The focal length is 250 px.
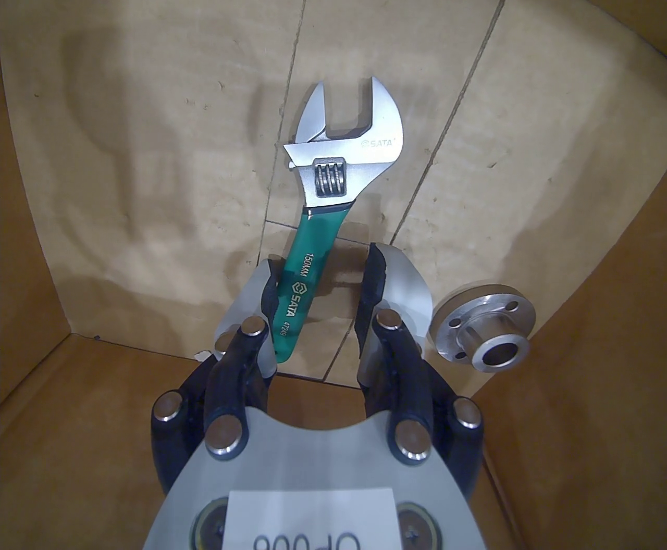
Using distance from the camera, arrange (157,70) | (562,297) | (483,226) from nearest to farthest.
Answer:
(157,70)
(483,226)
(562,297)

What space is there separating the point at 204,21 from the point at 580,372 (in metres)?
0.223

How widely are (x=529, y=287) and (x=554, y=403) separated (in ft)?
0.219

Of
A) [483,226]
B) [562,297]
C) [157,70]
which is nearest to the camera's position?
[157,70]

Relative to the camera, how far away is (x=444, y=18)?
7.3 centimetres

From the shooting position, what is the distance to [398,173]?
0.100m

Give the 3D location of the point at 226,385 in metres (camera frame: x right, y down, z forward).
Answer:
(-0.026, 0.031, 0.068)

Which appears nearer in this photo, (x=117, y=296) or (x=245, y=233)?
(x=245, y=233)

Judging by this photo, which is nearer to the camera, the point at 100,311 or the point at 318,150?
the point at 318,150

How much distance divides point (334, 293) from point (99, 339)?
15.3 centimetres

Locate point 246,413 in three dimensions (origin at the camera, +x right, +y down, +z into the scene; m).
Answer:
(-0.019, 0.036, 0.063)

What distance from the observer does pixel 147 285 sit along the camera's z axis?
13.1 centimetres

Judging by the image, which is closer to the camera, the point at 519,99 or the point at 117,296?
the point at 519,99

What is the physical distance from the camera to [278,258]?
122 millimetres

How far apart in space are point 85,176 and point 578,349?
0.253 metres

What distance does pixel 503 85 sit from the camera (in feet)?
0.269

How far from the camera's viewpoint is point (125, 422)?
128 millimetres

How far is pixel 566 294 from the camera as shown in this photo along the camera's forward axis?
0.427ft

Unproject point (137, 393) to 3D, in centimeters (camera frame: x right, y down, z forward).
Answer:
(-10.6, 7.1, 14.1)

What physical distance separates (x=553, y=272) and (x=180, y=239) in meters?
0.189

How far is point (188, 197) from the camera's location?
0.107 metres

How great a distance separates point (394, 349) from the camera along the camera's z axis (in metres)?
0.077

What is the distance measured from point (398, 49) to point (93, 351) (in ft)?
0.723
